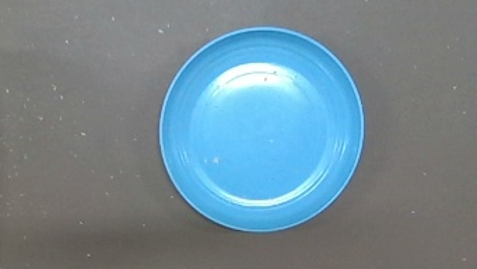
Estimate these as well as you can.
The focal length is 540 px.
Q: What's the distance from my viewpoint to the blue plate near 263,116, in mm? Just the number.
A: 543
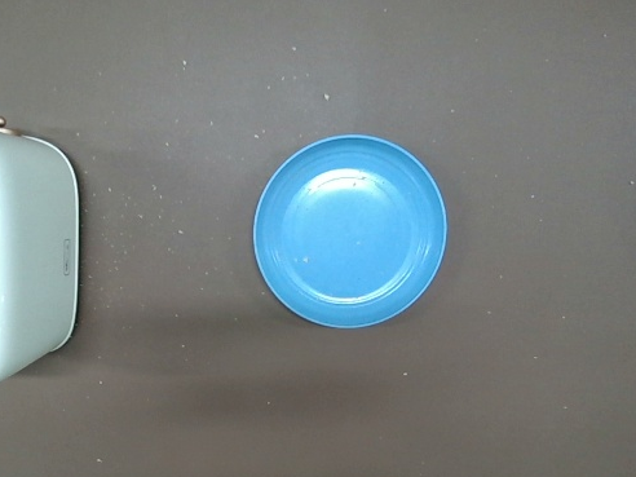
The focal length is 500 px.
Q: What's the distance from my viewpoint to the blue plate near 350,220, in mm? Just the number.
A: 532
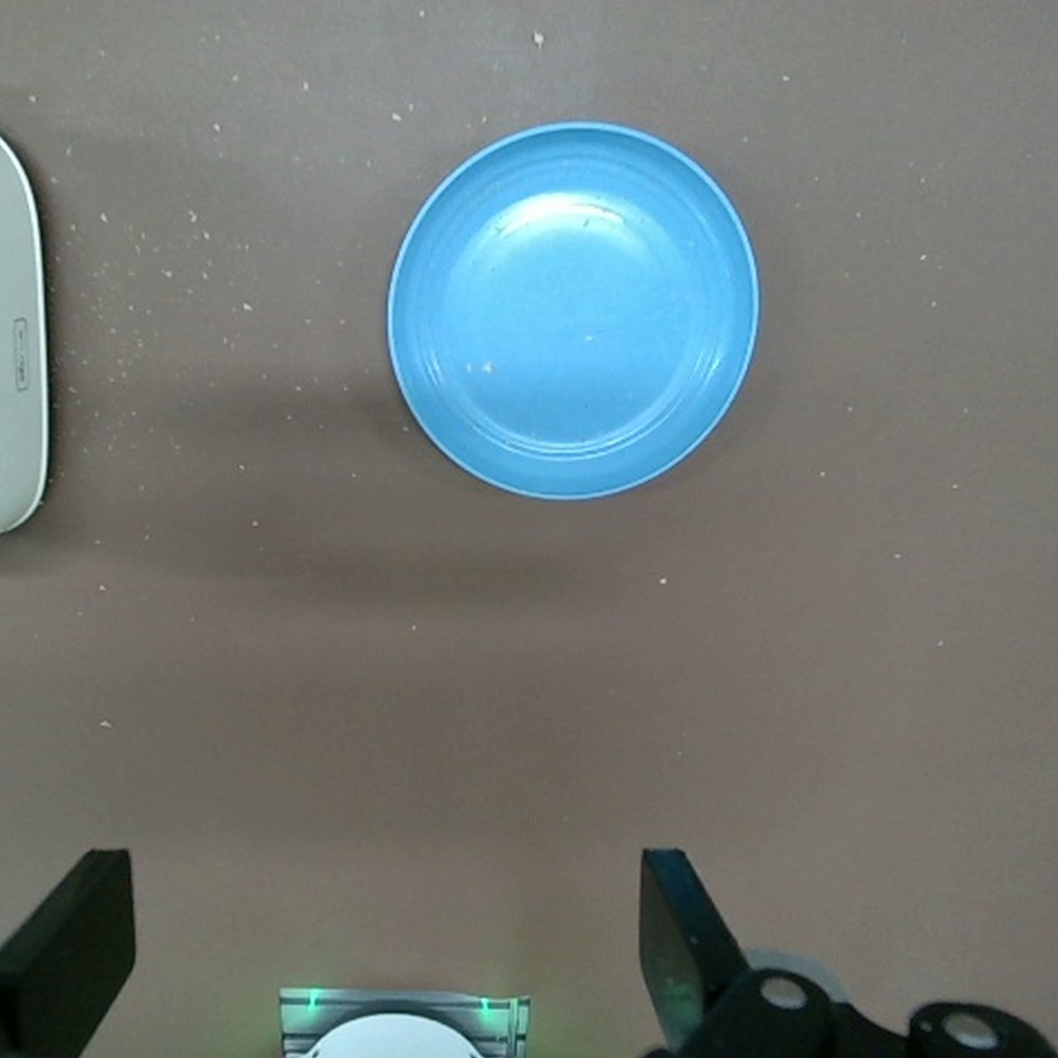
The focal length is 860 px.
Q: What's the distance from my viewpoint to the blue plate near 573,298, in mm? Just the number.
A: 474
